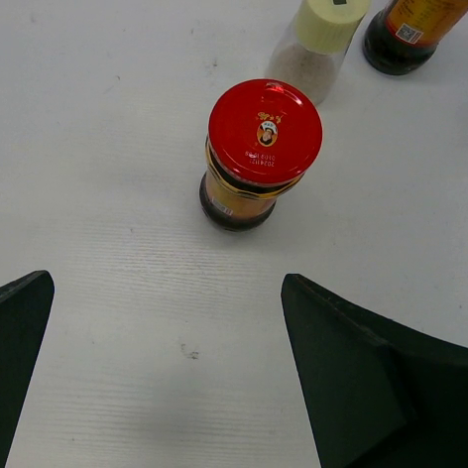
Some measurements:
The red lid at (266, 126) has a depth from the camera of 21.5 cm.
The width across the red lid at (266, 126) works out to 6.3 cm.
